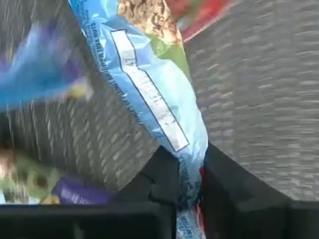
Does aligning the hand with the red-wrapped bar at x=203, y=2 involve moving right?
Yep.
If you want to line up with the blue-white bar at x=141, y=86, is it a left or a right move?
Left.
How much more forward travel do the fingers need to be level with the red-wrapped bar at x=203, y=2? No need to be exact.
6 centimeters.
